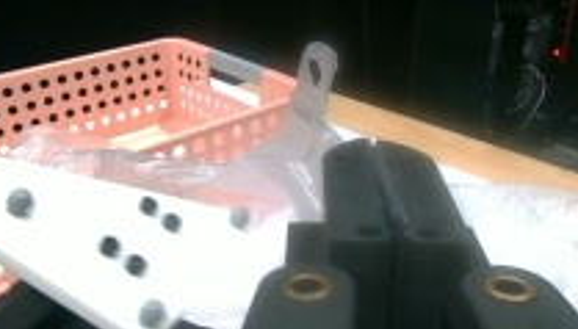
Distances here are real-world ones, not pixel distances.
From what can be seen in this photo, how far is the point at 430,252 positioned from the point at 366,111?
1.905 feet

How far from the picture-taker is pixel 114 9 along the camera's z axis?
4.676ft

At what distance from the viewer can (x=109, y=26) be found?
4.692 ft

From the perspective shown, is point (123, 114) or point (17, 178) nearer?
point (17, 178)

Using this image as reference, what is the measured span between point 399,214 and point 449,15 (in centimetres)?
155.4

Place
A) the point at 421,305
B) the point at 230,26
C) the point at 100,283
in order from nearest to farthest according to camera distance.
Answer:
the point at 421,305, the point at 100,283, the point at 230,26

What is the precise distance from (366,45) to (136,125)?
3.674 ft

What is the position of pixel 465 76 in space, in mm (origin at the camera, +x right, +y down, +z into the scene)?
(501, -250, 1674)

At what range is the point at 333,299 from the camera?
71 mm

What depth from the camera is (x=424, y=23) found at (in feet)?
4.90

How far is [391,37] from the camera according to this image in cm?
154.0

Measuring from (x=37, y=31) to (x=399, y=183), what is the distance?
1362mm

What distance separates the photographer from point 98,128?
563 millimetres

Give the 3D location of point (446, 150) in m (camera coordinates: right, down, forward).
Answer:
(0.146, -0.013, 0.548)

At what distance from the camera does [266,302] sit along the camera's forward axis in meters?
0.07

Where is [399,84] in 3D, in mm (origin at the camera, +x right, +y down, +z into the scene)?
(293, -211, 1576)

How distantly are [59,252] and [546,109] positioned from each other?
2037mm

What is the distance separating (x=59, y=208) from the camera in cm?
14.8

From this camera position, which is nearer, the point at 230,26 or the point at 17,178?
the point at 17,178

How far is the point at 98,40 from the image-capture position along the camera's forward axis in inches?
55.86

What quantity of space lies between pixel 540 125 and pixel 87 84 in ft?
5.71

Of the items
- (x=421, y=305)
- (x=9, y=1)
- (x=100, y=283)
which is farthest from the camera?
(x=9, y=1)
